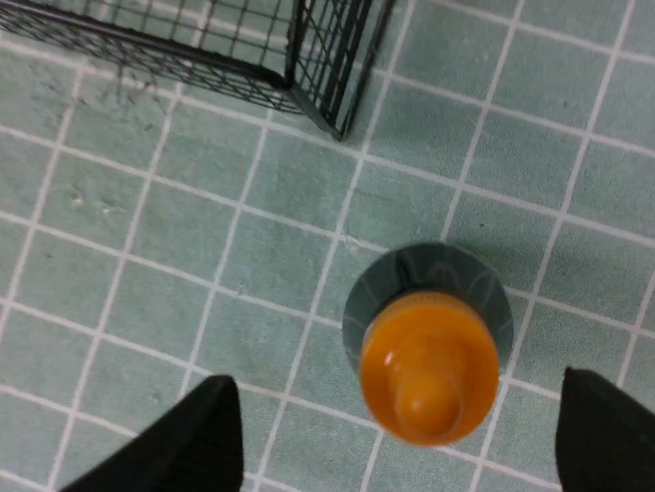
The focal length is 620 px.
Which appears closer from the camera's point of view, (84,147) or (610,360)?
(610,360)

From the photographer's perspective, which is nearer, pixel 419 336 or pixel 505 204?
pixel 419 336

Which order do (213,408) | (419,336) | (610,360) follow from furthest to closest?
(610,360)
(419,336)
(213,408)

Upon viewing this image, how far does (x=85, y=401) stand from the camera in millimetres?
304

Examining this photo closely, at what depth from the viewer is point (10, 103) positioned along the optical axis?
31.1 centimetres

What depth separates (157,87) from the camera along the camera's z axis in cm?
30.3

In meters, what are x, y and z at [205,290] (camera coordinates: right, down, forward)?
(-0.057, 0.021, 0.296)

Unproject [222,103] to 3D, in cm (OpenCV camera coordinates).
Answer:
(-4.9, -6.7, 29.8)

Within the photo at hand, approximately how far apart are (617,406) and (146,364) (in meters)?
0.246

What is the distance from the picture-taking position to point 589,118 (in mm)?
276

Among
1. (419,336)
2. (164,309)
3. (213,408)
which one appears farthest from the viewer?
(164,309)

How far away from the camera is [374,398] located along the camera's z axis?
0.433ft

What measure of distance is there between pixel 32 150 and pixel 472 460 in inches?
9.96

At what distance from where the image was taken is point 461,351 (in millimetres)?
128

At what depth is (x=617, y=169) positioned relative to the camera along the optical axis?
27.3 cm

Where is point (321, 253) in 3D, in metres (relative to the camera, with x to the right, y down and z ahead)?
(-0.003, 0.003, 0.289)

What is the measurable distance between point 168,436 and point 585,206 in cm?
23.4

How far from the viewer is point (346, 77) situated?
10.48 inches

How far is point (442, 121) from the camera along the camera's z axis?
0.284 meters

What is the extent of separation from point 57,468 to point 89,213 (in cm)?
12.2

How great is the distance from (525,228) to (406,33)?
10.6 centimetres

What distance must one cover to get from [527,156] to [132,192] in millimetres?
185

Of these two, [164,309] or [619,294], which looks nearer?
[619,294]
